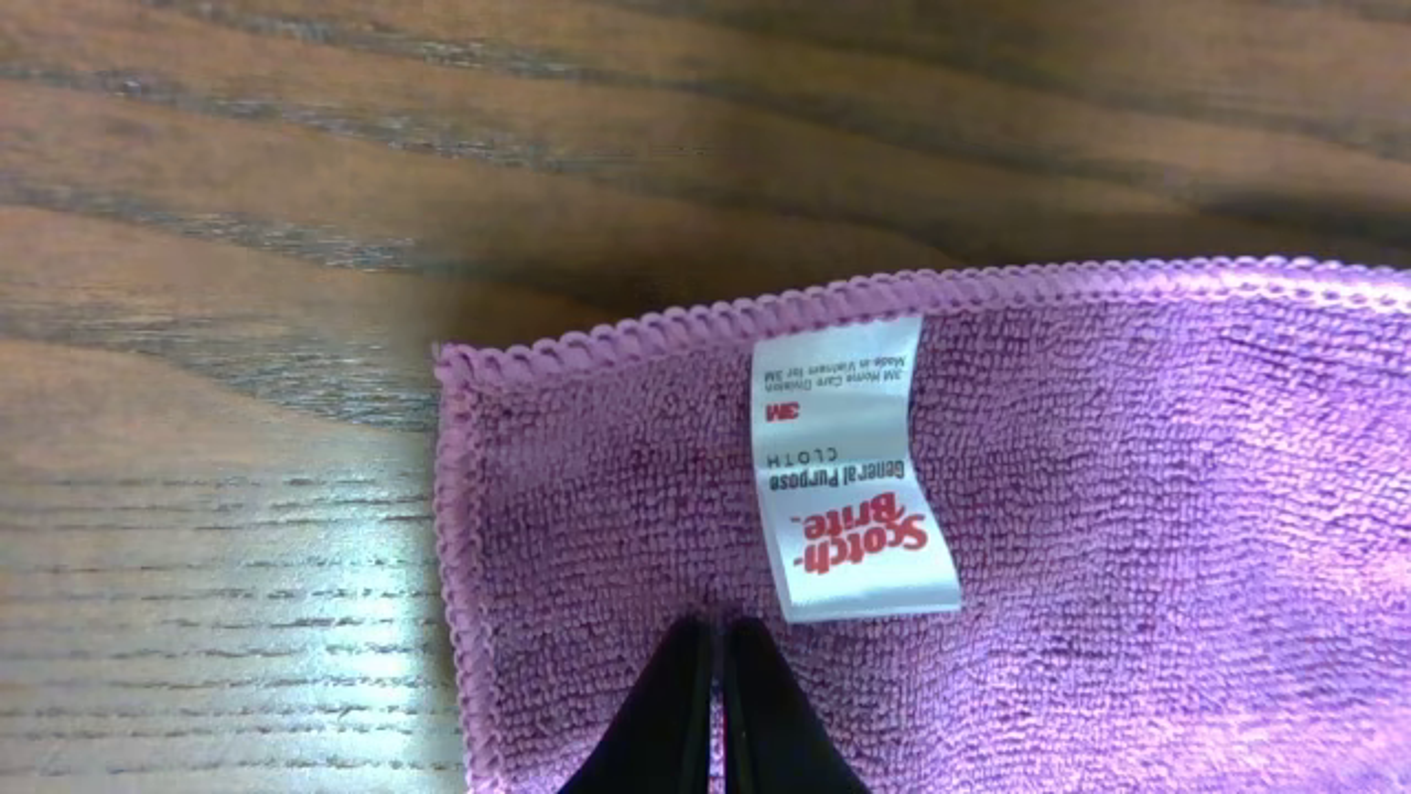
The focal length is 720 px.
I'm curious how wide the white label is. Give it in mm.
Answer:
21mm
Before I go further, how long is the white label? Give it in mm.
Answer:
39mm
